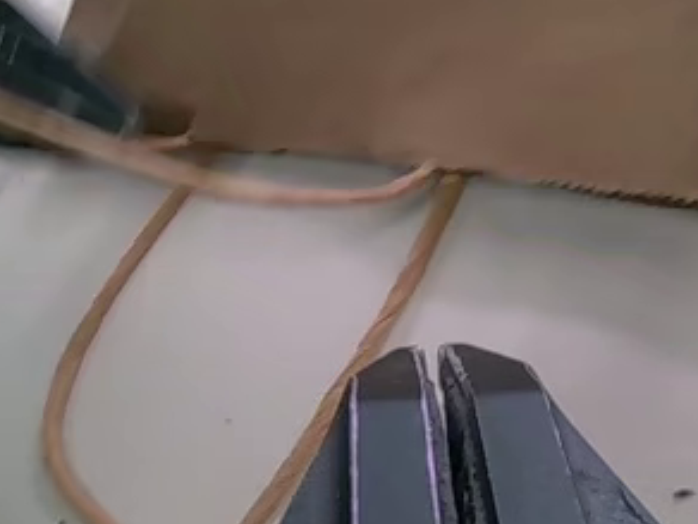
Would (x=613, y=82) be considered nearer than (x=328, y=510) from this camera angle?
No

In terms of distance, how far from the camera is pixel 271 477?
0.167m

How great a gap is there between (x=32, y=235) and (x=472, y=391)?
0.189 meters

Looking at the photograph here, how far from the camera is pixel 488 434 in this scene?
0.248 feet

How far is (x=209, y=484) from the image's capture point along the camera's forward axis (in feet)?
0.567

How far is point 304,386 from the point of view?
0.175 m

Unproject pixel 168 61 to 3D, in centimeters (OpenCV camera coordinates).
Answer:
(-4.4, -4.9, 23.4)

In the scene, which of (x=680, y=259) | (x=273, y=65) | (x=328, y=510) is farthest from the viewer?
(x=273, y=65)

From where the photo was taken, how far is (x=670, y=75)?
15.4 centimetres

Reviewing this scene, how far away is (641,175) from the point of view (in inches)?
6.04

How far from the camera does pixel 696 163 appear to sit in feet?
0.486

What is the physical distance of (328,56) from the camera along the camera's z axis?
0.202m

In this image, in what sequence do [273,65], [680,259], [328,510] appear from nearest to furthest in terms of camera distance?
1. [328,510]
2. [680,259]
3. [273,65]

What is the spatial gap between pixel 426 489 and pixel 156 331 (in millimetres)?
140

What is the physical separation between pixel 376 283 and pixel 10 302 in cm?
10.3

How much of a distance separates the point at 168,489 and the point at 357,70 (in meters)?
0.092

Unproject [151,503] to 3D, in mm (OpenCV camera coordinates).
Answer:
(-37, 46, 177)

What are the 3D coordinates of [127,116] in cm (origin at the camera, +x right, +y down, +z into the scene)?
(-4.6, -3.0, 19.7)

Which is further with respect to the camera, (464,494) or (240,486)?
(240,486)

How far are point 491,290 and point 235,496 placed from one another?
0.059 meters

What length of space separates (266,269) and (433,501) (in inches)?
5.13

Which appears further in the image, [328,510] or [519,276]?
[519,276]

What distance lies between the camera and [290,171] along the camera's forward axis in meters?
0.210
